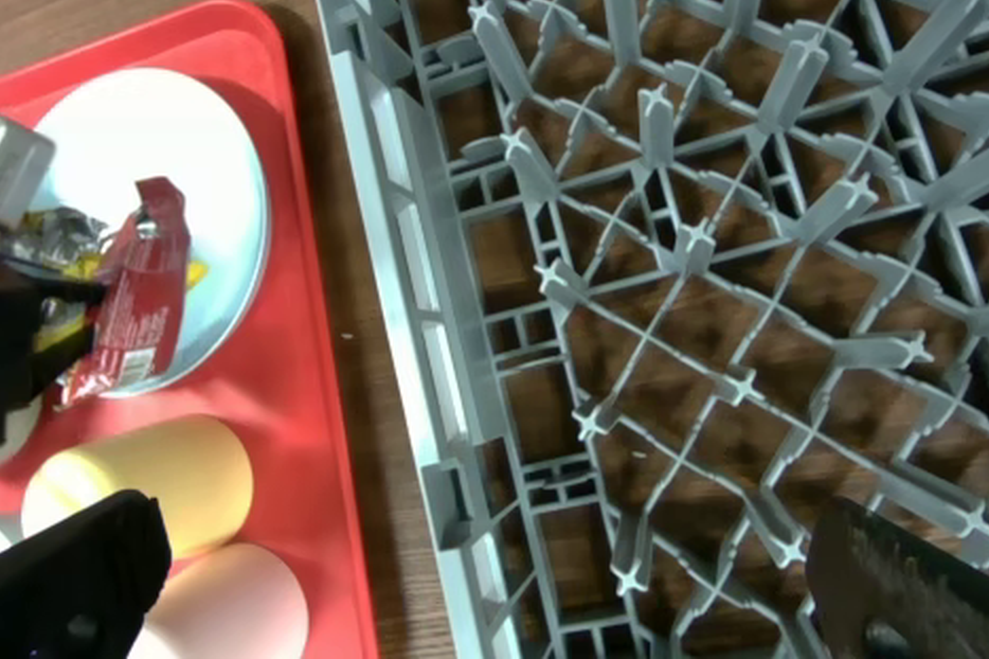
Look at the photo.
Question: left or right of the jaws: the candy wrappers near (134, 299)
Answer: Confirmed: left.

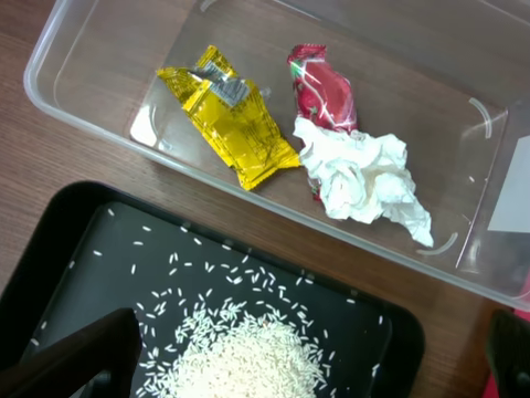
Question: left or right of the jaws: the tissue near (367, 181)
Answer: Confirmed: right.

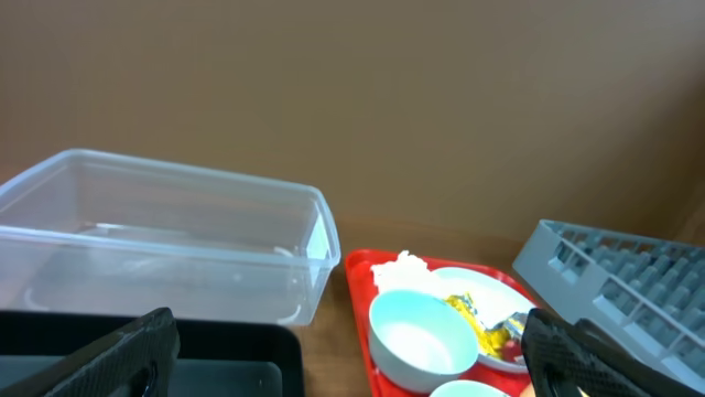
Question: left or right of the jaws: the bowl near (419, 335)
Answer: Confirmed: right.

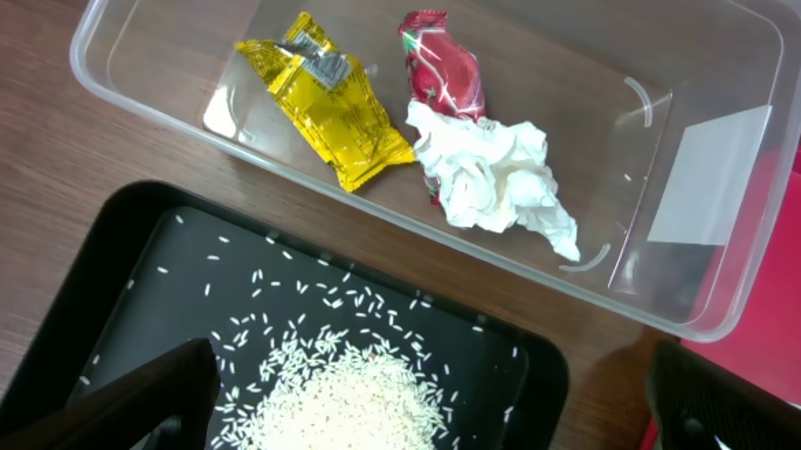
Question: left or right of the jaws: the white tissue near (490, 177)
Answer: Confirmed: right.

